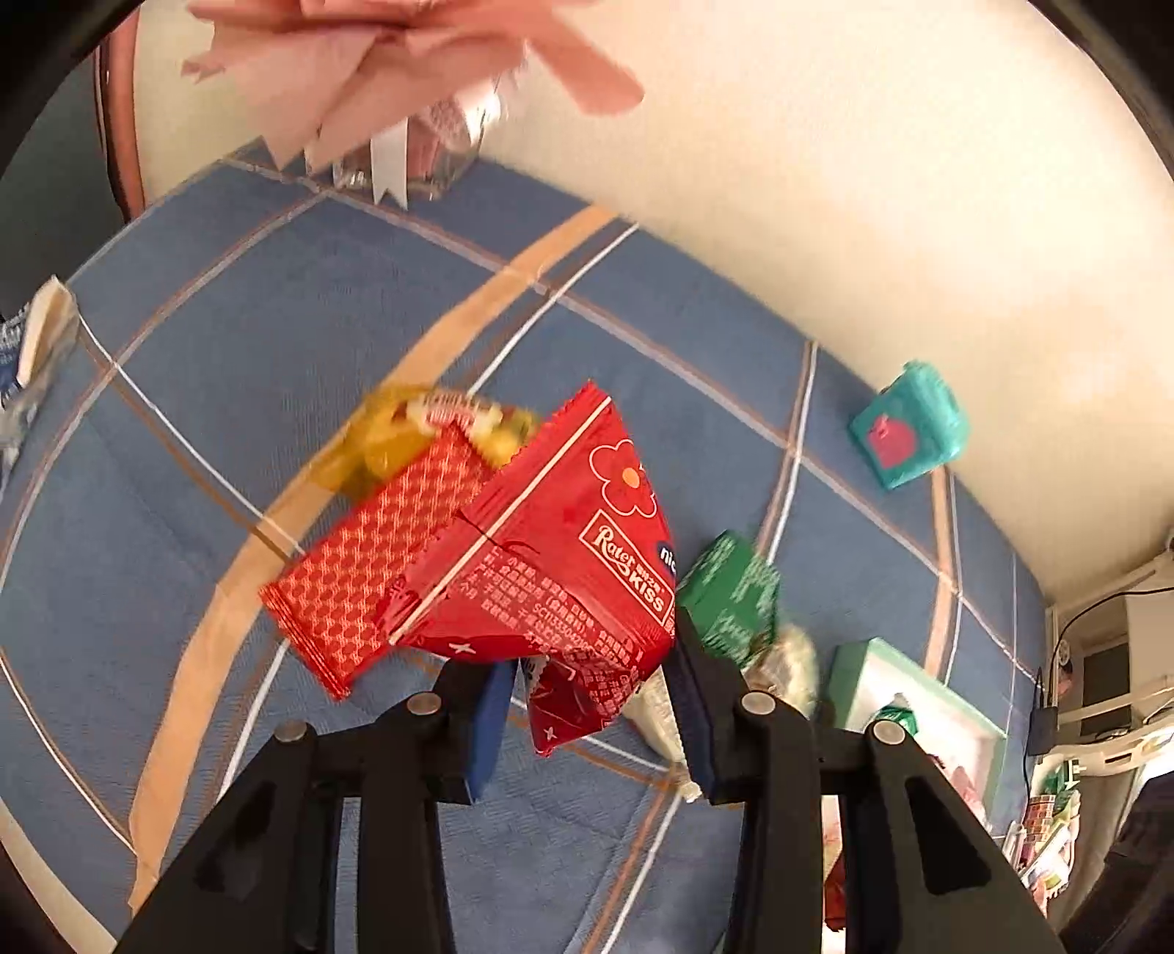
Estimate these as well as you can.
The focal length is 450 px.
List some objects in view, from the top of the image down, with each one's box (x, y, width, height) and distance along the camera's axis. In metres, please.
1. red patterned snack packet: [378, 384, 297, 370]; 0.086 m
2. yellow candy wrapper: [311, 384, 229, 119]; 0.175 m
3. red patterned snack packet: [260, 425, 232, 274]; 0.161 m
4. pink paper flower: [588, 440, 69, 78]; 0.100 m
5. green candy packet: [677, 531, 103, 135]; 0.204 m
6. clear plastic bag: [623, 625, 196, 177]; 0.187 m
7. green candy packet: [870, 693, 49, 43]; 0.223 m

